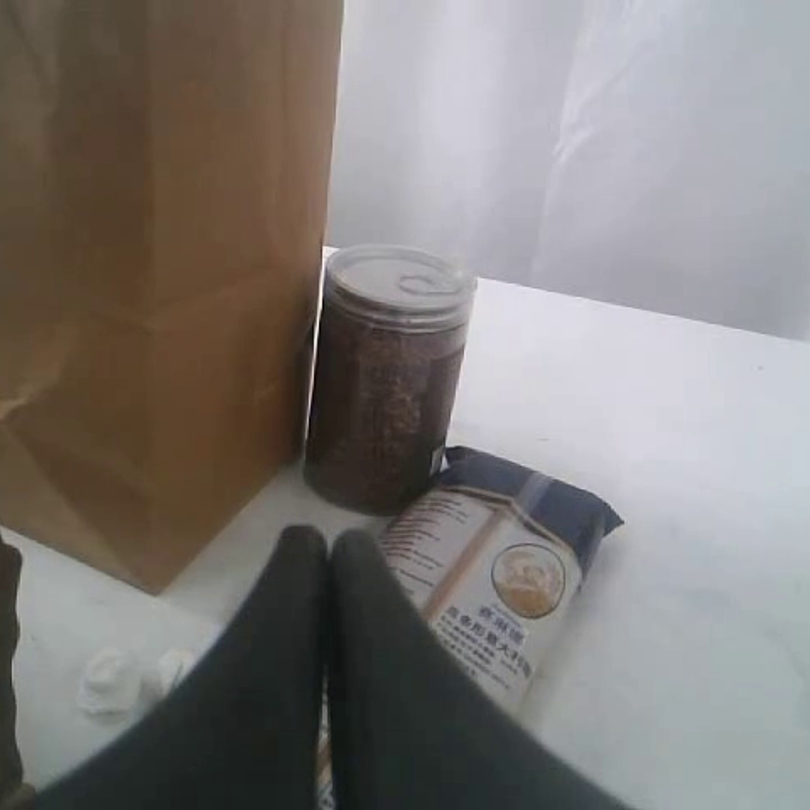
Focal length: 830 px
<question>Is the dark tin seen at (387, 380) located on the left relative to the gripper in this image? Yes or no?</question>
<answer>no</answer>
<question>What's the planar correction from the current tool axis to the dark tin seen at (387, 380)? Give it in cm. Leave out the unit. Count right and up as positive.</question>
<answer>(3.1, -7.1)</answer>
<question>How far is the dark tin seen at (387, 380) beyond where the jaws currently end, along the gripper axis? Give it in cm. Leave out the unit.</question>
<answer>26.6</answer>
